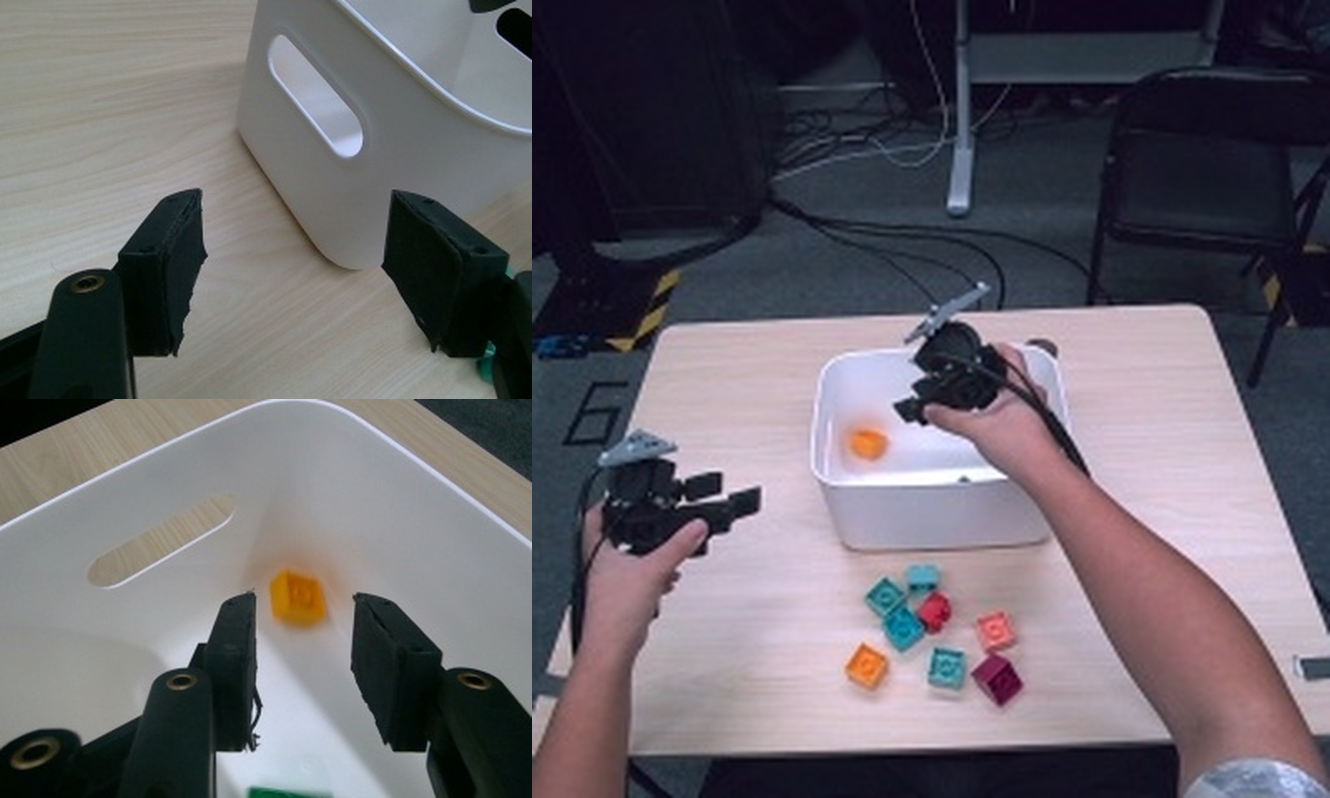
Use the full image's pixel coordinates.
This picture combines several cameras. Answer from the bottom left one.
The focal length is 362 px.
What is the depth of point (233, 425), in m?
0.155
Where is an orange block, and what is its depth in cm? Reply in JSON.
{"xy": [299, 597], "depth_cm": 25.1}
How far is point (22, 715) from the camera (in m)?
0.137
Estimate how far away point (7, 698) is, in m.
0.134
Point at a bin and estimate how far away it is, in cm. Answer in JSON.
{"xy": [422, 499], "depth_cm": 14.5}
